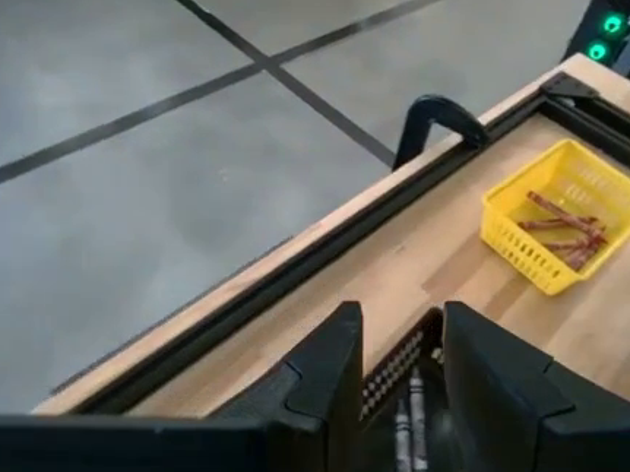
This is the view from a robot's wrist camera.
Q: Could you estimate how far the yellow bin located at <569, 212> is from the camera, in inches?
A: The yellow bin located at <569, 212> has a depth from the camera of 19.0 inches.
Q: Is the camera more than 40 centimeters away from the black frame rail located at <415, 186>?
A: Yes
